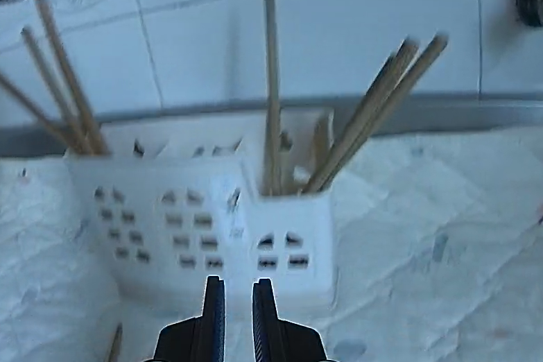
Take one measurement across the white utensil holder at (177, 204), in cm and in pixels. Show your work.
Physical size ≈ 12.6 cm
Opposite edges: (196, 117), (204, 281)
Apparent size = √((204 − 196)² + (281 − 117)²) = 164 px
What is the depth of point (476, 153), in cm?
34.5
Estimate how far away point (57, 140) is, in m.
0.50
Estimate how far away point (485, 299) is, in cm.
28.4
